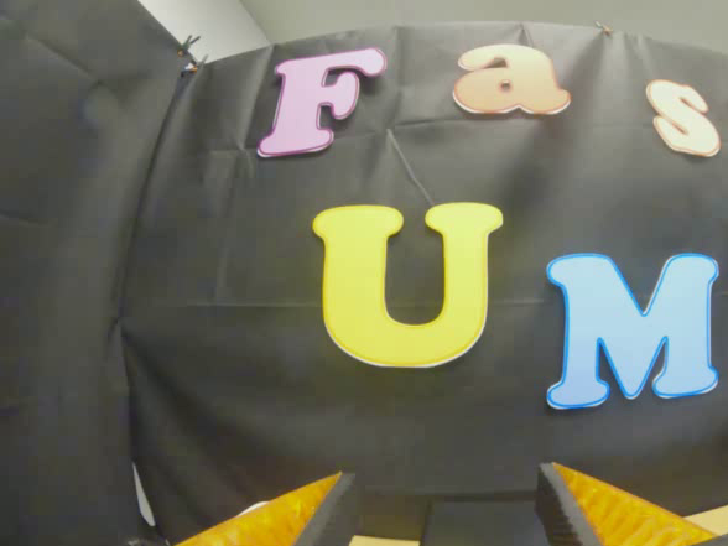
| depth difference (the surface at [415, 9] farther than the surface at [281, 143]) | 1049 millimeters |
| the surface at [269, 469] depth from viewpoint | 726 millimeters |
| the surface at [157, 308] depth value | 816 millimeters |
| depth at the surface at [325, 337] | 721 millimeters |
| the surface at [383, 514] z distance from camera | 661 millimeters |
